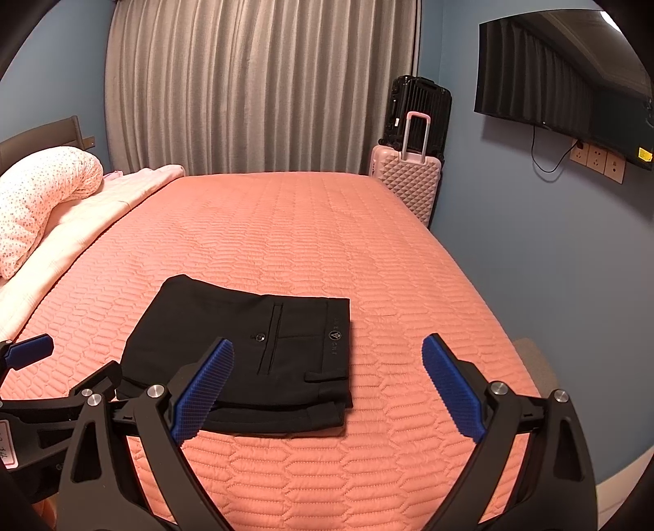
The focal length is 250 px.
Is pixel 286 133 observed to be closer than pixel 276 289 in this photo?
No

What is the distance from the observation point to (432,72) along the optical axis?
1180 mm

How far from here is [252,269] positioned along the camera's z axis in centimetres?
52.1

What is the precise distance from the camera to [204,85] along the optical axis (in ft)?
3.894

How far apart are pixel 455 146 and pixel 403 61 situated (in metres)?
0.685

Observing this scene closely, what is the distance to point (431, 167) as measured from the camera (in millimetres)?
1320

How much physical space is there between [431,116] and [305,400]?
4.988 ft

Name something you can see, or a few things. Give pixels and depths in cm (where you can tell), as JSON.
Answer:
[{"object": "black suitcase", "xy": [417, 106], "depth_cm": 115.2}, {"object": "pink suitcase", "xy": [405, 180], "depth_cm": 136.6}, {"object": "TV", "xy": [564, 82]}]

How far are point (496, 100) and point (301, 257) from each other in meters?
1.049

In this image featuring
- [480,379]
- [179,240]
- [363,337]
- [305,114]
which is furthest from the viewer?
[305,114]

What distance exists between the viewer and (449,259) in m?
0.620

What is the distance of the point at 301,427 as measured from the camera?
0.798 ft

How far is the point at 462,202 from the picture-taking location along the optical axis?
1.201 metres

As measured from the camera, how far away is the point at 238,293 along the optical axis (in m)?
0.404

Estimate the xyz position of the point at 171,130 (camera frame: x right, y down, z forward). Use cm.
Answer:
(-109.3, -95.1, 132.5)

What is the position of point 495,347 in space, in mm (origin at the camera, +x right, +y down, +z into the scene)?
(313, 151, 371)

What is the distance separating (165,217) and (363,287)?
697 mm

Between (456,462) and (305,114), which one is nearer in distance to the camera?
(456,462)
